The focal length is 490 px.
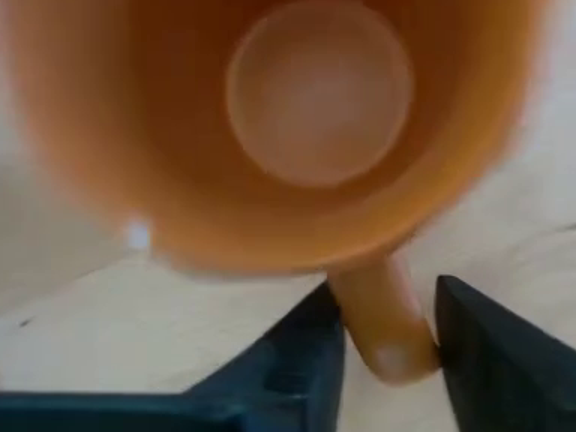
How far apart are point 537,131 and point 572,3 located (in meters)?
0.043

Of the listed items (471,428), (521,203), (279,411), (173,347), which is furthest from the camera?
(173,347)

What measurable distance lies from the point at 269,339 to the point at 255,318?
0.105 m

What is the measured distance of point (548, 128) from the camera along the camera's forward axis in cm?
15.3

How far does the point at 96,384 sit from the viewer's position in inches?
7.51

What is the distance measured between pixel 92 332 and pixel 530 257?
0.160 meters

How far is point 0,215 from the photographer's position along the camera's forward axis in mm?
193

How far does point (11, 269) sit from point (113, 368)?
2.10 inches

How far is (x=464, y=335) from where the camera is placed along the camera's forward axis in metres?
0.082

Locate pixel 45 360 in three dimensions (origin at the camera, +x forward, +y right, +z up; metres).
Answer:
(0.194, -0.090, -0.054)

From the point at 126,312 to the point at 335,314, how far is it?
122 mm

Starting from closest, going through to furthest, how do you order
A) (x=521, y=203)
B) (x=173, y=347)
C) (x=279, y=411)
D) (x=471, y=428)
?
(x=279, y=411), (x=471, y=428), (x=521, y=203), (x=173, y=347)

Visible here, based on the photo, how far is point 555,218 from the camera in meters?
0.155

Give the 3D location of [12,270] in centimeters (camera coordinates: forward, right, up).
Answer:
(19.3, -10.2, -2.0)

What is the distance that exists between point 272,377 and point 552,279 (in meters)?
0.131

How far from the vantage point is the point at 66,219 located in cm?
18.8

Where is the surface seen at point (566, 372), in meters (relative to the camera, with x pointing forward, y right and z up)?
(0.060, 0.037, -0.021)

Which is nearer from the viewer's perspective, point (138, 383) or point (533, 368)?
point (533, 368)

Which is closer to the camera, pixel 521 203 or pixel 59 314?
pixel 521 203

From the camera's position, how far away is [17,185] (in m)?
0.190

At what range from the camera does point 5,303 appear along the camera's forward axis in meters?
0.195

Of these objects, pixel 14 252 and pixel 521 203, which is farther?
pixel 14 252

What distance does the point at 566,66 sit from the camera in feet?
0.493
